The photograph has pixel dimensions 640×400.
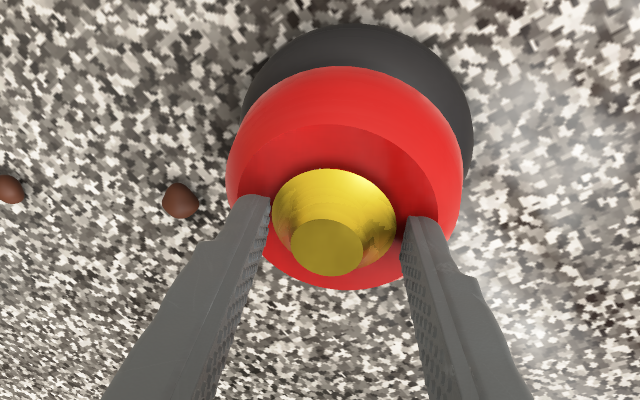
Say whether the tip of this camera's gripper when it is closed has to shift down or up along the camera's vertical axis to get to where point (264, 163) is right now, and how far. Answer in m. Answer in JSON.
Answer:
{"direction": "up", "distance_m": 0.022}

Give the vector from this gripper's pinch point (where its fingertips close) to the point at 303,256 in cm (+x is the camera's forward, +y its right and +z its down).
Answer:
(-0.8, -1.1, 0.9)

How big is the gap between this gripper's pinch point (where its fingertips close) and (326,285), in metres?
0.034

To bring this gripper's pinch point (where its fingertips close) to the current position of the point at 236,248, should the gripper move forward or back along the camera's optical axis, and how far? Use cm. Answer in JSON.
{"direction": "back", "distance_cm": 4.0}

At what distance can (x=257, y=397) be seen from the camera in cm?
35.0

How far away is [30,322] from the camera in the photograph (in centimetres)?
34.7

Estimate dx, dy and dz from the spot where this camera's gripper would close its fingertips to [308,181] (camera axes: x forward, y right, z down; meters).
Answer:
(-0.010, -0.009, -0.016)

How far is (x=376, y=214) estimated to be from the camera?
15.8cm

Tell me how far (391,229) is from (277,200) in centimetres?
4.0

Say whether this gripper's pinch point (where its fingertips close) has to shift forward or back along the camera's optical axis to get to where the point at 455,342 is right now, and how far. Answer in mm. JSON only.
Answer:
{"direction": "back", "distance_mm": 65}

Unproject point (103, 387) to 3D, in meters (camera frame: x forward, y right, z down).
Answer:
(0.379, -0.171, 0.148)

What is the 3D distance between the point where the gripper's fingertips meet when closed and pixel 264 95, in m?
0.055

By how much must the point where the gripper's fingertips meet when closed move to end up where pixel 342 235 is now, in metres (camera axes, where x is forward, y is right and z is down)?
(-0.016, 0.002, 0.002)

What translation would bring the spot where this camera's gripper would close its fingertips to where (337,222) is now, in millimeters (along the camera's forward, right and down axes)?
(-18, 0, -3)

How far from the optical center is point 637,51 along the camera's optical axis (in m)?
0.179

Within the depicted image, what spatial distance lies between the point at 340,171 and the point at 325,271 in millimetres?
34

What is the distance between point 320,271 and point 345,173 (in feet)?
0.114

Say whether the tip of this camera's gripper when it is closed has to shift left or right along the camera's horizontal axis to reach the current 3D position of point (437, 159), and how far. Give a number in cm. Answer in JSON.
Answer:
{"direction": "right", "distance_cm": 3.3}

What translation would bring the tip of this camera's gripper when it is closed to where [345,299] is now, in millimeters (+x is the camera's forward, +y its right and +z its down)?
(111, 9, 48)

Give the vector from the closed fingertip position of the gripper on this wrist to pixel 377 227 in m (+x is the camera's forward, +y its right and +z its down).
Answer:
(-0.008, 0.014, 0.000)
